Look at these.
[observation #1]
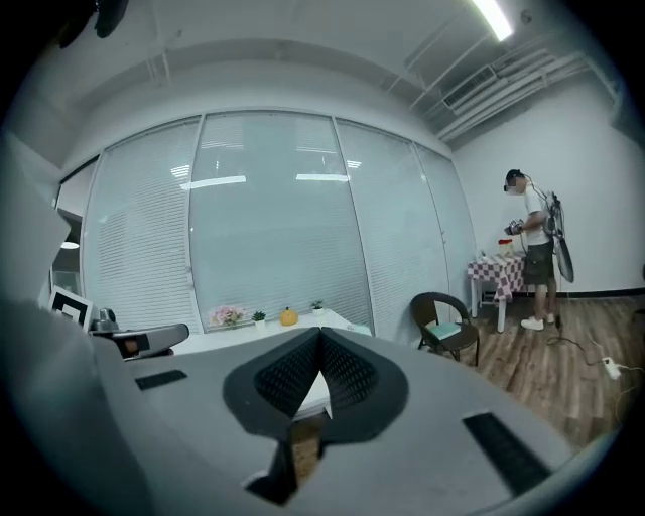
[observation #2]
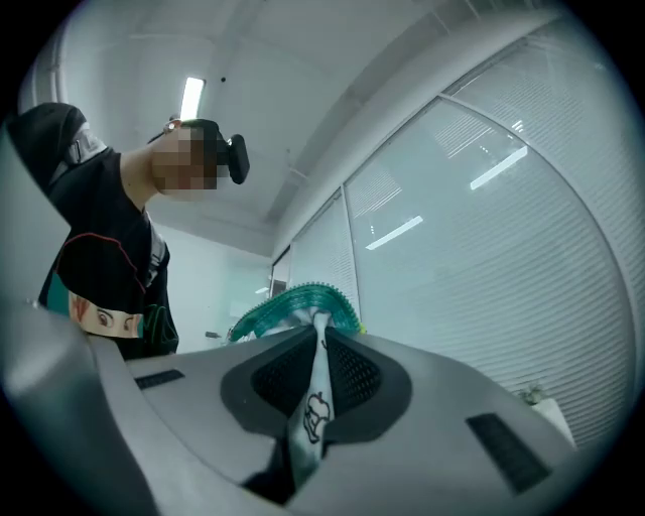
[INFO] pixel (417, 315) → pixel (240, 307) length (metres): 2.453
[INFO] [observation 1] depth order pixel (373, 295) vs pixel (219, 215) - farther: pixel (373, 295)
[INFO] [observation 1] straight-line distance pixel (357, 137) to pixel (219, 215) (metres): 1.312
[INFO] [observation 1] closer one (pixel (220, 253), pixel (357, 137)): pixel (220, 253)
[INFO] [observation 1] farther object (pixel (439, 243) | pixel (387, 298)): pixel (439, 243)
